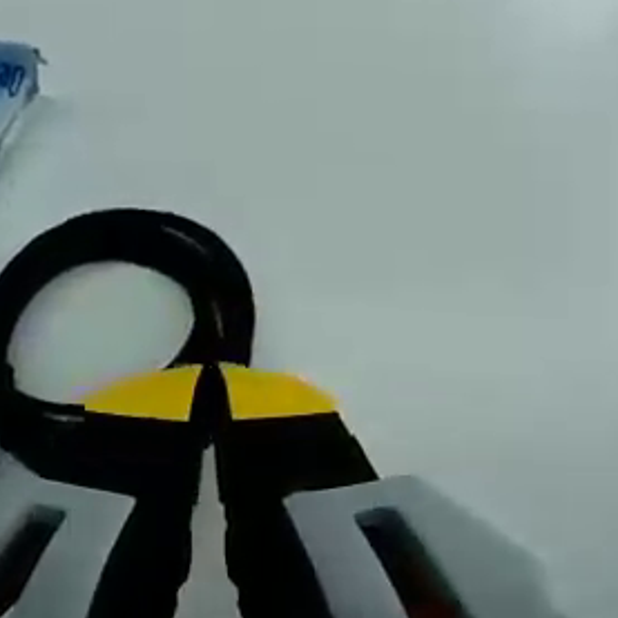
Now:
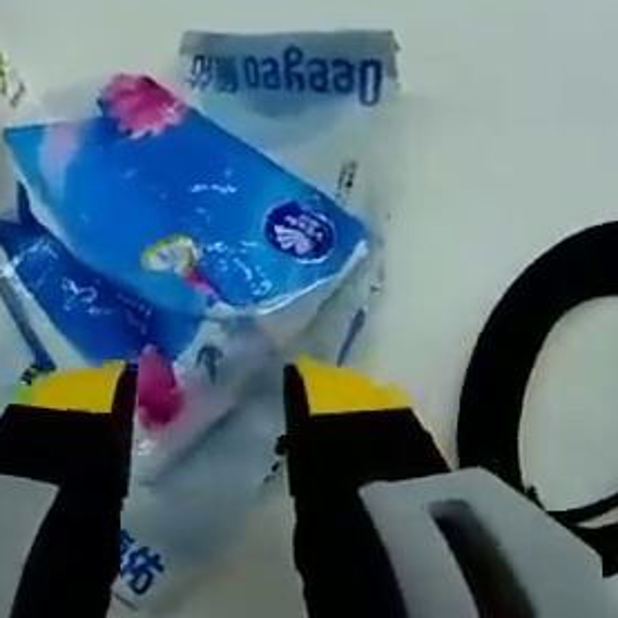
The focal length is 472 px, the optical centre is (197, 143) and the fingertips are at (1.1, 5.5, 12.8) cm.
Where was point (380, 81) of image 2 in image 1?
[22, 81]
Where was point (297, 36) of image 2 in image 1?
out of view
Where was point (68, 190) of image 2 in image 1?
out of view
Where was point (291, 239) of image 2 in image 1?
out of view
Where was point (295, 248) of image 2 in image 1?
out of view
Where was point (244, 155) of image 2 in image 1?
out of view
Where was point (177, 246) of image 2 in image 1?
out of view
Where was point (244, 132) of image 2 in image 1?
out of view
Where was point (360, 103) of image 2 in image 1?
[7, 94]
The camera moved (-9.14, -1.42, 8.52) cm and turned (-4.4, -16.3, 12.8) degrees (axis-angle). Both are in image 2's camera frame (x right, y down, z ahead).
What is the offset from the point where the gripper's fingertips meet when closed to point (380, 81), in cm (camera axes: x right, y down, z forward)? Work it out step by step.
In image 1: (22, 81)
Lens distortion: too large to triangulate
Estimated depth: about 15.2 cm
Right of the camera: about 6.2 cm
Down from the camera: about -2.1 cm
From the fingertips = (right, down, depth) - fingertips = (6.2, -2.1, 15.2) - (1.1, 5.5, 12.8) = (5.1, -7.6, 2.4) cm
Would closing now pinch that exact spot? no
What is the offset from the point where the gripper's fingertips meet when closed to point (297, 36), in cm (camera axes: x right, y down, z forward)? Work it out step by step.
In image 1: out of view, so can't triangulate
Estimated depth: about 16.7 cm
Right of the camera: about 3.7 cm
Down from the camera: about -3.9 cm
From the fingertips = (right, down, depth) - fingertips = (3.7, -3.9, 16.7) - (1.1, 5.5, 12.8) = (2.6, -9.4, 3.9) cm
Would closing now pinch that exact spot? no
